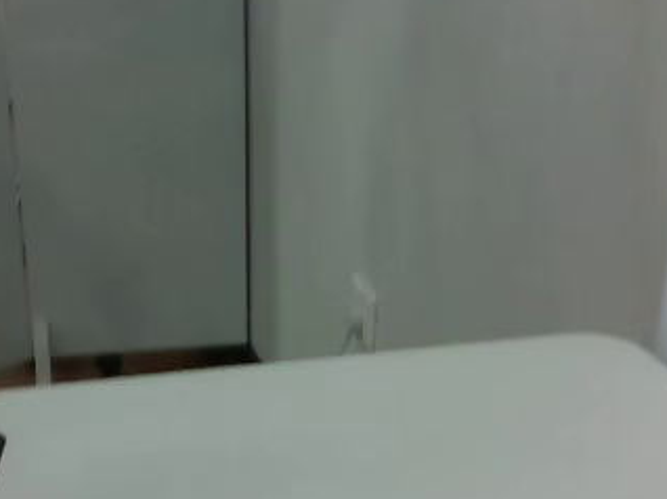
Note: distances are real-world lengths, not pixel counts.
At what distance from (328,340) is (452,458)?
0.823 meters

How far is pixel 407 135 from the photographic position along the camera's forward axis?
46.18 inches

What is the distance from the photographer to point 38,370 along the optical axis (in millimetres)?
1757

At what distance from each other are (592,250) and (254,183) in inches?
33.03

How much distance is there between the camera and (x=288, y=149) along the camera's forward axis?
4.955 feet

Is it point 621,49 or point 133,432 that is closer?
point 133,432

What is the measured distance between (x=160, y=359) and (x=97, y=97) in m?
0.389

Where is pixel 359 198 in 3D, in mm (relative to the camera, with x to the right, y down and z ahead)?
(26, -52, 1298)

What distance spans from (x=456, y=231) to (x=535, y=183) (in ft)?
0.488

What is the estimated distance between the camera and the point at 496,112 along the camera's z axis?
39.52 inches

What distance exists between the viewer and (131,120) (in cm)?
165.6

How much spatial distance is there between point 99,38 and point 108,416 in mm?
1050

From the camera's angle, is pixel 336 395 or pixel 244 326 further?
pixel 244 326

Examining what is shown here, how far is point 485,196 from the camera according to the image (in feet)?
3.391

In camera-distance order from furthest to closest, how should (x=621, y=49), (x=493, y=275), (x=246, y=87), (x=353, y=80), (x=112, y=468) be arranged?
(x=246, y=87) > (x=353, y=80) > (x=493, y=275) > (x=621, y=49) > (x=112, y=468)

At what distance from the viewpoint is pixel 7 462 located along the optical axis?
23.27 inches

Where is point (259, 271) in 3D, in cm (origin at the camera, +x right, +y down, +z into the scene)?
(-9.9, 2.9, 169.6)

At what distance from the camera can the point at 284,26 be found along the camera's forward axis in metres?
1.480

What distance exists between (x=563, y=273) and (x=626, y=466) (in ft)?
1.052

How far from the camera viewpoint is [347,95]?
1.311 m

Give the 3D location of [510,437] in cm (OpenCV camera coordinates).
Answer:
(8.8, 9.4, 63.9)

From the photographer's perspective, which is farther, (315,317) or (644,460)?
(315,317)

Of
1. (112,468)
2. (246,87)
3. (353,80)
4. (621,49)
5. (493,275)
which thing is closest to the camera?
(112,468)
